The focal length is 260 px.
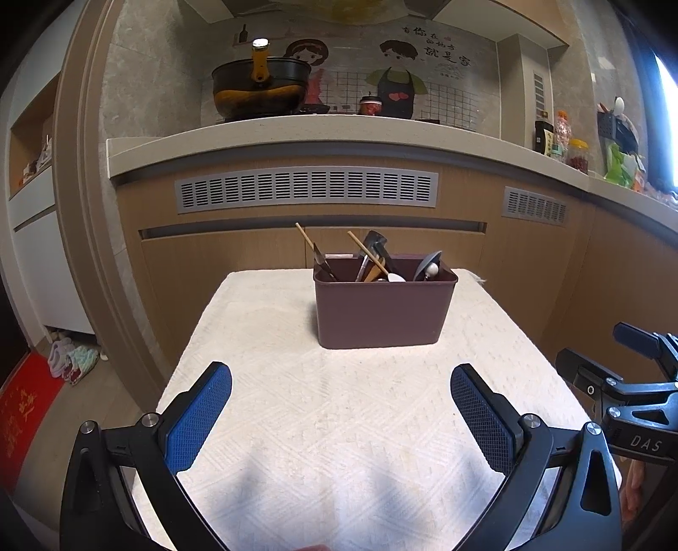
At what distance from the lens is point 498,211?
0.546m

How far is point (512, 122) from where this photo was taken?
80.9 cm

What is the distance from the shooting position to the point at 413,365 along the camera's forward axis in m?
0.326

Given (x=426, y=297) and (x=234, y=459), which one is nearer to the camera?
(x=234, y=459)

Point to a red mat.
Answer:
(26, 420)

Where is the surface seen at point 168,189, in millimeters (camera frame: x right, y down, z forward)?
(-396, -225, 478)

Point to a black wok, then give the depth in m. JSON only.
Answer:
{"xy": [261, 91], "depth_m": 0.524}

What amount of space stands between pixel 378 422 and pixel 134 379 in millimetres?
783

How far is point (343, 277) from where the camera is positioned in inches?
14.94

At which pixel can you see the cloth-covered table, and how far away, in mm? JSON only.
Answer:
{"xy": [339, 424], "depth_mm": 247}

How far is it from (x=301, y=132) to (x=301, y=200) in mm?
146

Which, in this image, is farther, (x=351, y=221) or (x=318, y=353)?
(x=351, y=221)

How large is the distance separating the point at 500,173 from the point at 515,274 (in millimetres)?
298

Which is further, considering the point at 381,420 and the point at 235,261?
the point at 235,261

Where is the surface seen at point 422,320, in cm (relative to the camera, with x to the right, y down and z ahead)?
(11.2, 4.5, 33.9)

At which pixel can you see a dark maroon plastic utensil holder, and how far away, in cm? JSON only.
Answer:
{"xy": [384, 312], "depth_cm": 32.8}

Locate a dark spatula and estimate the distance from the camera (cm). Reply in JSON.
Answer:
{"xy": [370, 243], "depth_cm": 36.6}

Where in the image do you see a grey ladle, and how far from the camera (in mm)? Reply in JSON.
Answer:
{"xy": [426, 262], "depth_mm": 359}

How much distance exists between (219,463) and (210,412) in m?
0.173

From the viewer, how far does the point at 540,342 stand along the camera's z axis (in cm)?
77.7

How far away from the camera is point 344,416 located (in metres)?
0.257

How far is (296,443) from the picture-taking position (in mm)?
225

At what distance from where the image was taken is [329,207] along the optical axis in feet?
1.745
